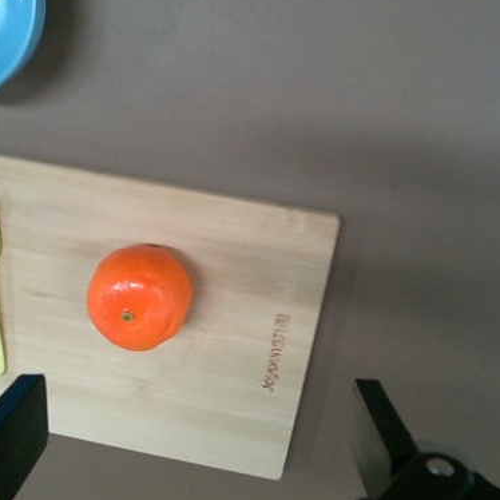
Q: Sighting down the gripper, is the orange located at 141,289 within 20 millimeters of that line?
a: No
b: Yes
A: a
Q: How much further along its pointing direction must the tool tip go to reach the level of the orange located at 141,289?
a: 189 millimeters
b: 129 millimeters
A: a
